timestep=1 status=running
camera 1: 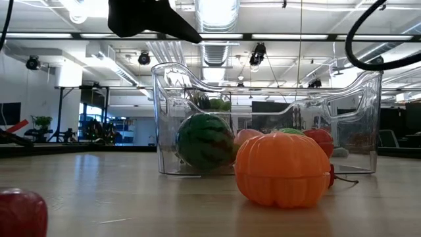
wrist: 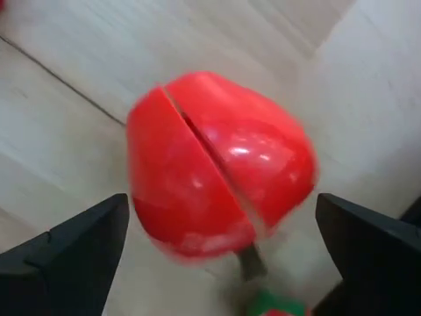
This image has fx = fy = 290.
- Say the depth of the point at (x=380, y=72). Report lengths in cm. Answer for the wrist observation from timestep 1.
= 11.8
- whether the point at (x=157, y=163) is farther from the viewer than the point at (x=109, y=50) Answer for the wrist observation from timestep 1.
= no
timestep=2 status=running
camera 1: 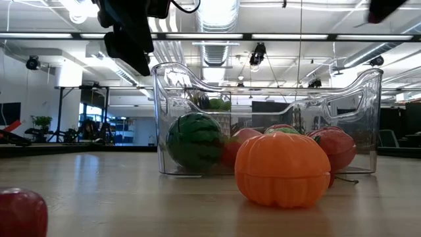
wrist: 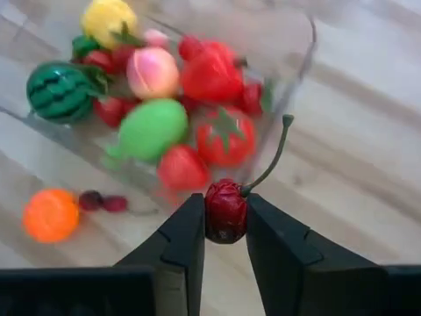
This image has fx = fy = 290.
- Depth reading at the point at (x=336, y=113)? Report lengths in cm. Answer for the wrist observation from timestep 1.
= 12.0
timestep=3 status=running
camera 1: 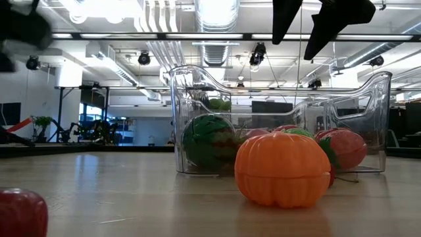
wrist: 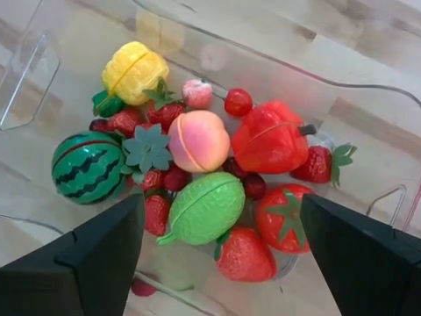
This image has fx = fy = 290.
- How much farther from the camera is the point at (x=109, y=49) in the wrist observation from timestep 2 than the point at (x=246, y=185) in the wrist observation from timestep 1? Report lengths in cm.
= 22.5
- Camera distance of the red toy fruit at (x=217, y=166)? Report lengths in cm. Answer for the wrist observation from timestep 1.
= 7.5
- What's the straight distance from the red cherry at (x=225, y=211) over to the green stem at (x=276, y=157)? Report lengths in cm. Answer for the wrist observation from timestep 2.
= 19.8
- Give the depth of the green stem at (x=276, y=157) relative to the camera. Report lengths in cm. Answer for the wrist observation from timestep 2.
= 28.9
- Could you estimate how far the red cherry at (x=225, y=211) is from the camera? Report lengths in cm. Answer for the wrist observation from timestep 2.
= 10.1
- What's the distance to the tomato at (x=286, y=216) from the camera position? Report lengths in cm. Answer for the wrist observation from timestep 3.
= 21.3
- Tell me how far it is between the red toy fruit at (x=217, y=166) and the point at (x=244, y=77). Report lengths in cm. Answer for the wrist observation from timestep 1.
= 5.3
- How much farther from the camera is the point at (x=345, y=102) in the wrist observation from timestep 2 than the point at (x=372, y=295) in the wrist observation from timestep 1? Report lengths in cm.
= 21.3
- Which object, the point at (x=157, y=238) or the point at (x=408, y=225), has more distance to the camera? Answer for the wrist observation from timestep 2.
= point at (x=408, y=225)
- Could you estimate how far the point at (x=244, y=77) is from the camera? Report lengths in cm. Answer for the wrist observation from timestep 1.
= 11.4
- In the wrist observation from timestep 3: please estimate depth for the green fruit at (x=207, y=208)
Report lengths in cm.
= 22.4
